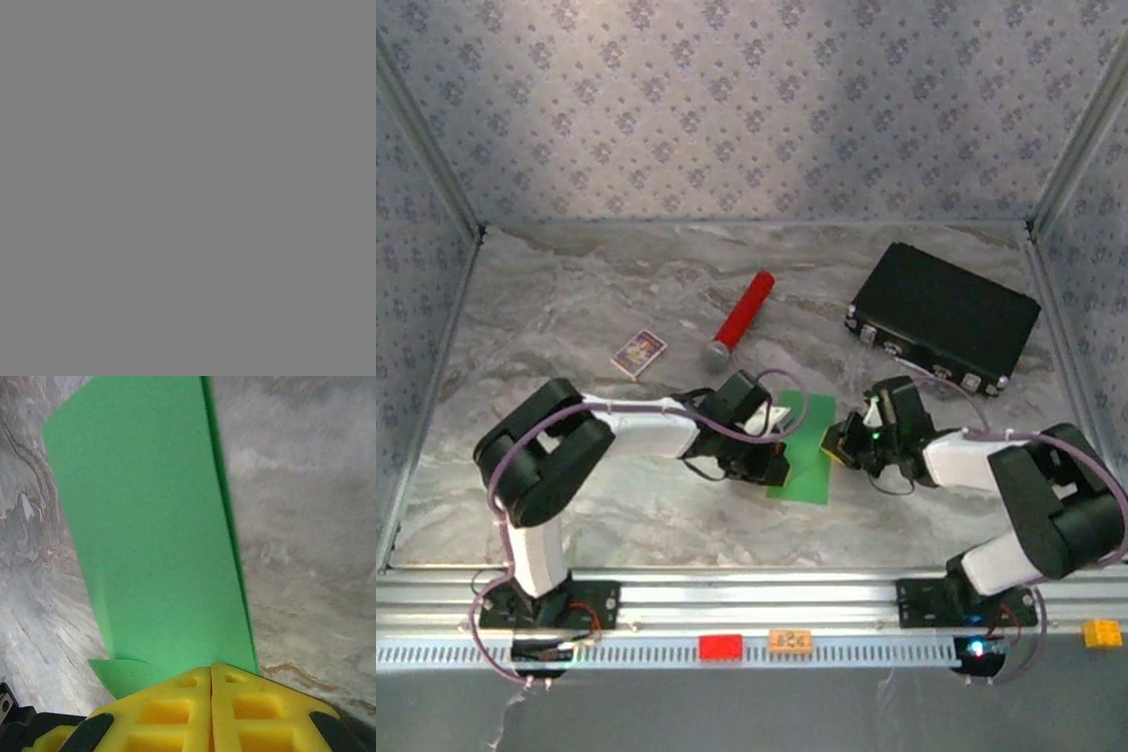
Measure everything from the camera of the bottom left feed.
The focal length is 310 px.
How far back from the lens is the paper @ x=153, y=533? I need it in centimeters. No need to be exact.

~10cm

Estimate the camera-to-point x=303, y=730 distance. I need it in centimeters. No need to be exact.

~6cm

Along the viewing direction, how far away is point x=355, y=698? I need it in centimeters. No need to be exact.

~6cm

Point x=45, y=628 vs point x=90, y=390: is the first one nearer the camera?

no

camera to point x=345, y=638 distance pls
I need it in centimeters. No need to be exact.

~6cm

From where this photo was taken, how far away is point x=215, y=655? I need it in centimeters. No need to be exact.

~9cm

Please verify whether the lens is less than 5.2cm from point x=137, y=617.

no

